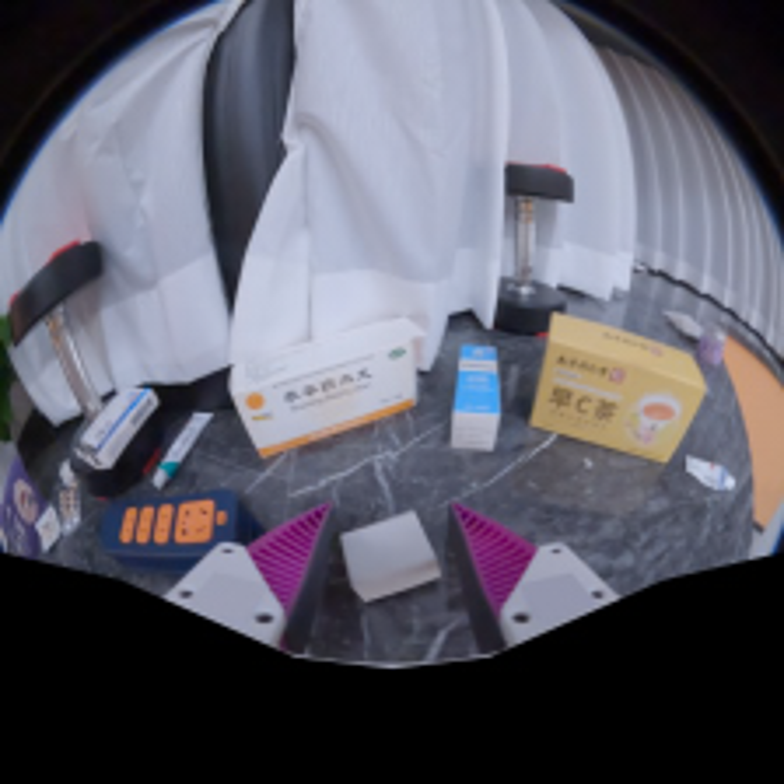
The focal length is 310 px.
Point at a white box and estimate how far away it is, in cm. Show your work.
Pixel: (306, 393)
Opposite edges: (238, 415), (414, 356)
Size in pixels = sqrt((414 - 238)^2 + (415 - 356)^2) = 186 px
True size: about 17.1 cm
Distance = focal length * true size / size in pixels = 310 * 17.1 / 186 = 28.5 cm
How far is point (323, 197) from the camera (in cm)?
23.4
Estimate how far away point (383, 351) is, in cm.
27.2
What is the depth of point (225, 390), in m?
0.31
